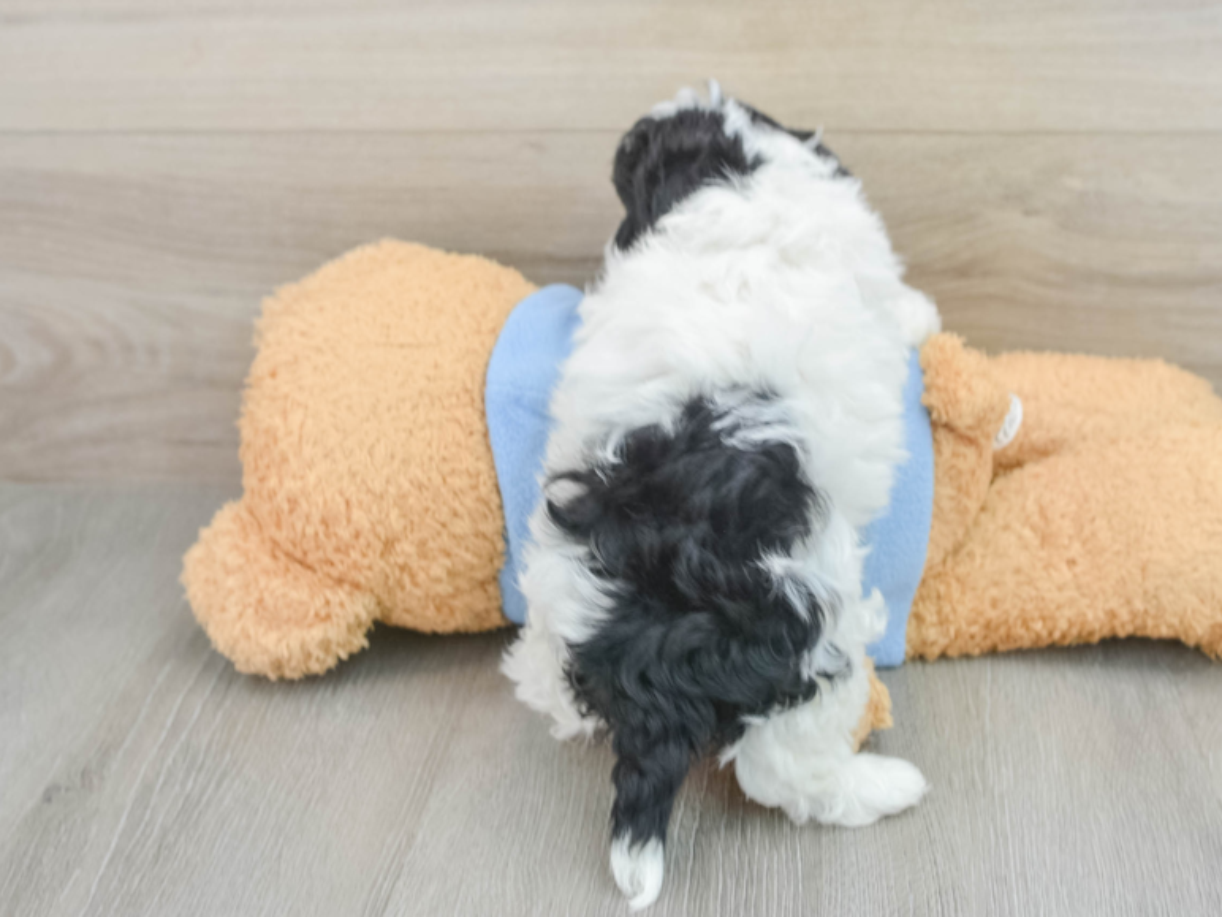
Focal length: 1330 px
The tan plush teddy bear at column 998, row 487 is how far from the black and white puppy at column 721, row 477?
About 17.4 cm.

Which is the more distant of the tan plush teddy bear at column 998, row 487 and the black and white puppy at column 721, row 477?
The tan plush teddy bear.

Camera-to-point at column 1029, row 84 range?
About 54.8 cm.

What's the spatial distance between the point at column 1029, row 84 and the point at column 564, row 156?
About 19.7 cm.

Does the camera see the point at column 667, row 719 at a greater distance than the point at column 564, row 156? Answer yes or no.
No.

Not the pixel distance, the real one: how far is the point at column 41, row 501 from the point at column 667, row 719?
About 39.4 cm.

